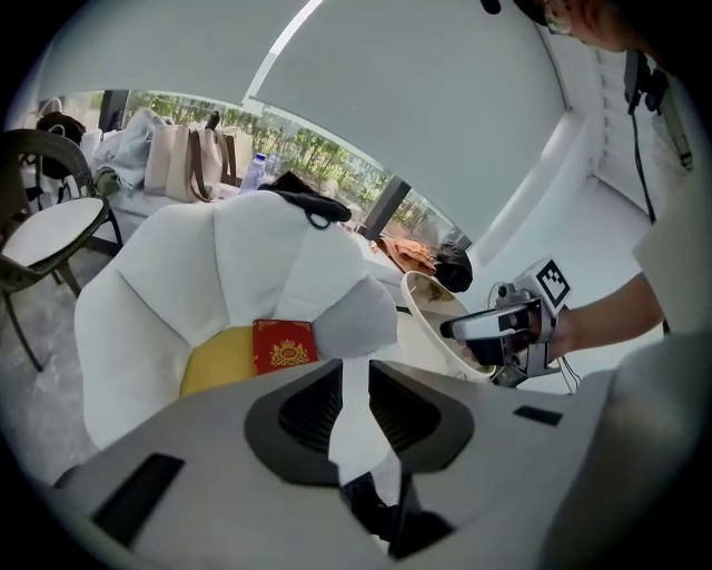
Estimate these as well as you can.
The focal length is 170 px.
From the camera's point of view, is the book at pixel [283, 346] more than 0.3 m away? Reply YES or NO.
YES
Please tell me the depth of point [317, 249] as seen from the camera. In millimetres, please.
467 mm
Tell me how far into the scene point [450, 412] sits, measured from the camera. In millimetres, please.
48 mm
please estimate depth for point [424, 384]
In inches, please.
2.8 in
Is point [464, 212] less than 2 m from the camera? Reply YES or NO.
YES
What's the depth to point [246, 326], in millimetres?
434 mm
